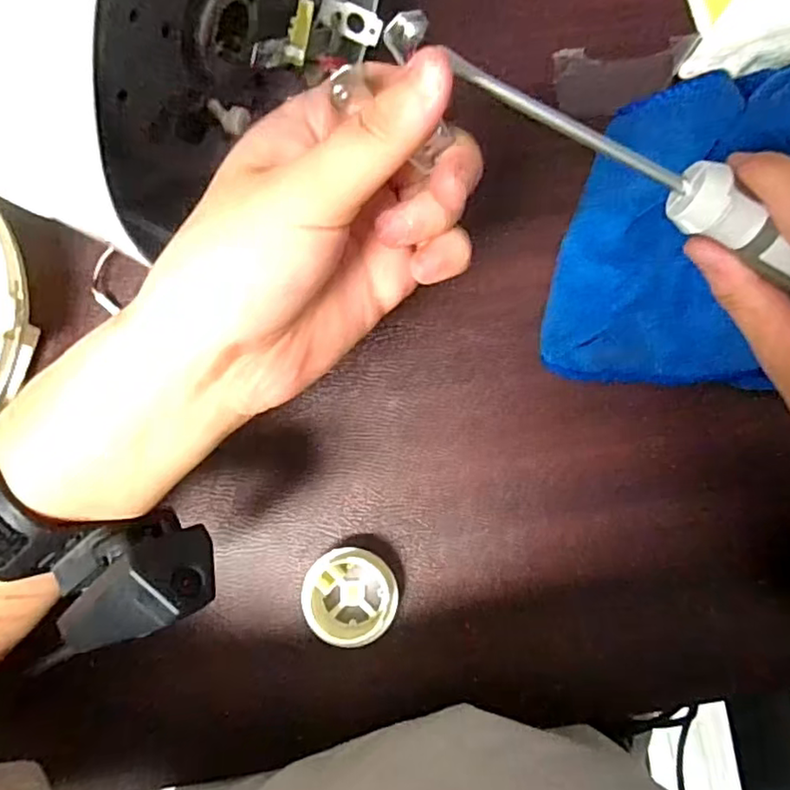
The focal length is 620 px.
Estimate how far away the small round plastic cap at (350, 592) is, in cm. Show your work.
Endpoints: (350, 547), (350, 649)
True span ≈ 5.3 cm
Apparent span = 649 - 547 = 102 px
Distance from the camera = focal length × true span / apparent span = 620 × 5.3 / 102 = 32.2 cm
